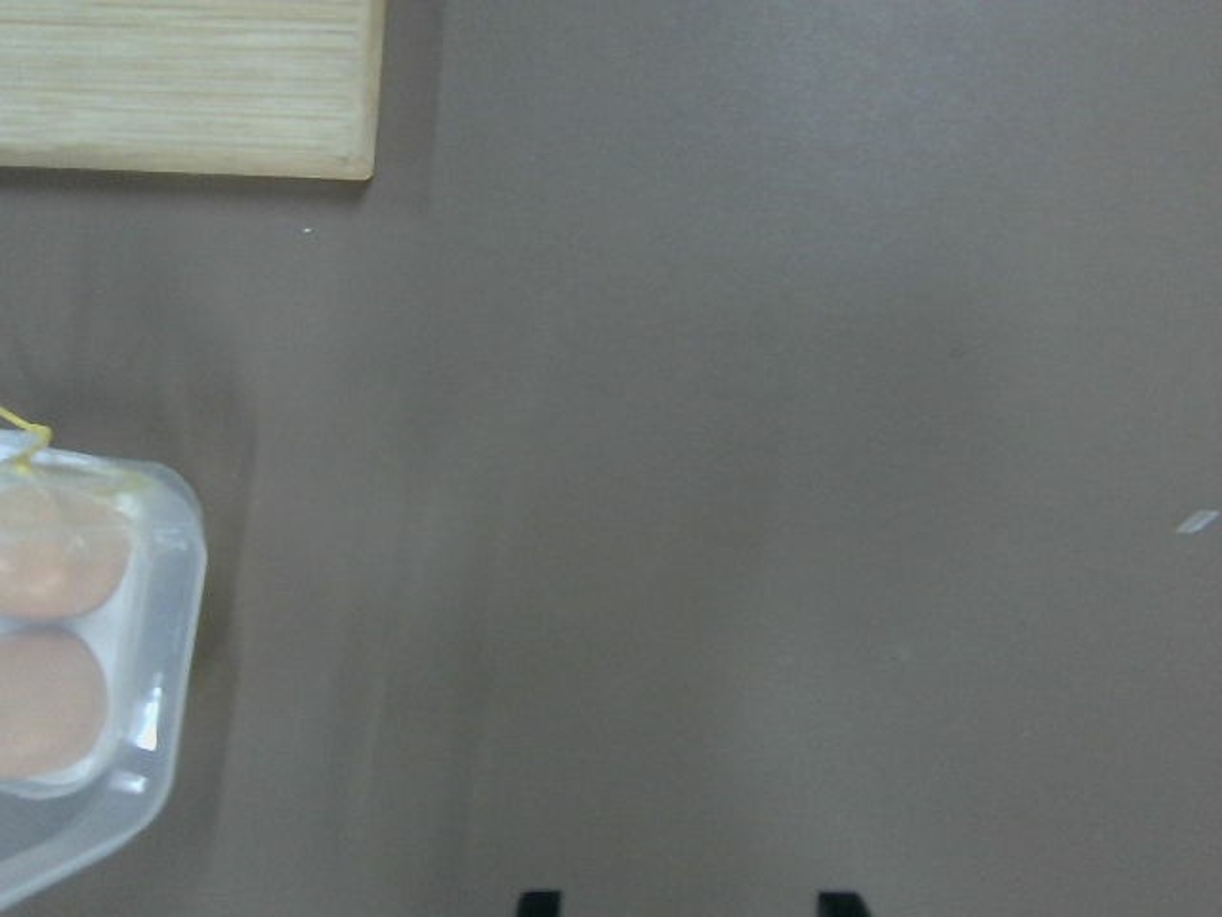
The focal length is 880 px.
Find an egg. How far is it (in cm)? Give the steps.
Location: (52, 682)
Edges: (54, 629), (54, 770)
Size in pixels = 770 - 629 = 141 px
Physical size: about 3.9 cm
Distance from the camera = focal length * physical size / size in pixels = 880 * 3.9 / 141 = 24.3 cm
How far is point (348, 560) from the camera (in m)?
0.29
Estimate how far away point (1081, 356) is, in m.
0.27
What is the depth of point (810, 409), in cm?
27.4
